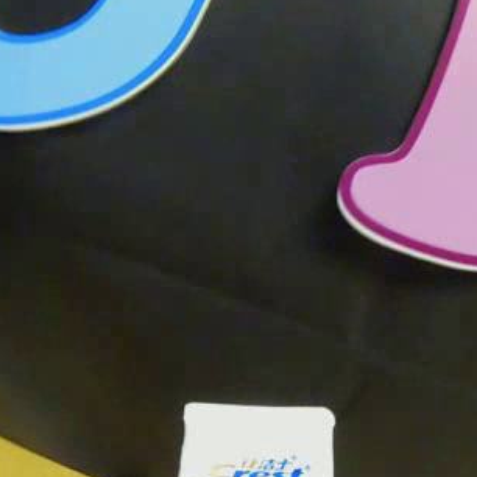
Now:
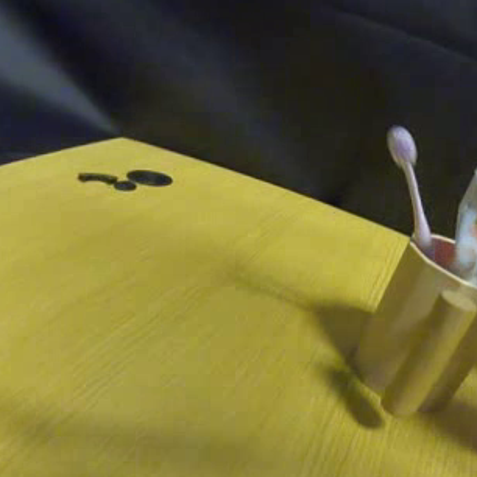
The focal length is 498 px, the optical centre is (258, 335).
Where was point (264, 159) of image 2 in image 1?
[27, 438]
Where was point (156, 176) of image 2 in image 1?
out of view
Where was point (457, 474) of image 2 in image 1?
out of view
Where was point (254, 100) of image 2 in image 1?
[1, 364]
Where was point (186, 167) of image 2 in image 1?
out of view
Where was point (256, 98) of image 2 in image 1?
[2, 362]
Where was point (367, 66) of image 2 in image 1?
[129, 328]
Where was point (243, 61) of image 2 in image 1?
out of view
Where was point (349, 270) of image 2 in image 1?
out of view
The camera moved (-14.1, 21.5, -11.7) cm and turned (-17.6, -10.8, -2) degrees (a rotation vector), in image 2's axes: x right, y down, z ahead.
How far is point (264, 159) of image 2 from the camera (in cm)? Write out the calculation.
In image 1: (27, 438)
Lens distortion: too large to triangulate
Depth ≈ 58.9 cm
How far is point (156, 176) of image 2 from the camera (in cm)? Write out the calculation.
In image 1: out of view, so can't triangulate
Depth ≈ 54.1 cm
